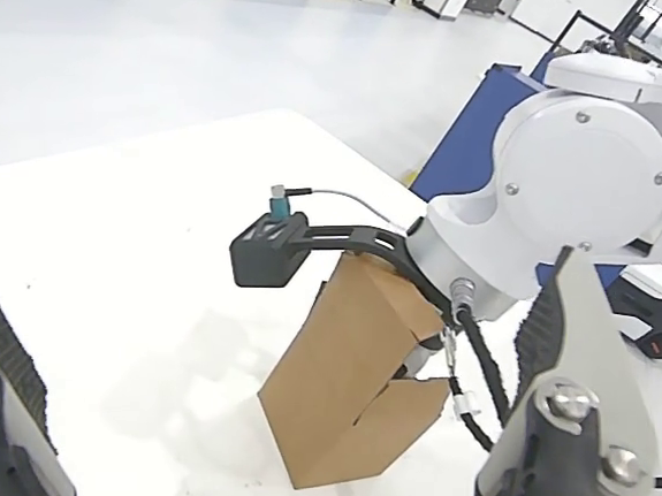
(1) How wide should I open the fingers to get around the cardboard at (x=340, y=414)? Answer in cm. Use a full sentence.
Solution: The estimated width of the cardboard at (x=340, y=414) is 10.7 centimetres.
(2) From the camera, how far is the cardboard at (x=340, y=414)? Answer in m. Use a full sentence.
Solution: Relative to the camera, the cardboard at (x=340, y=414) sits at a depth of 0.348 metres.
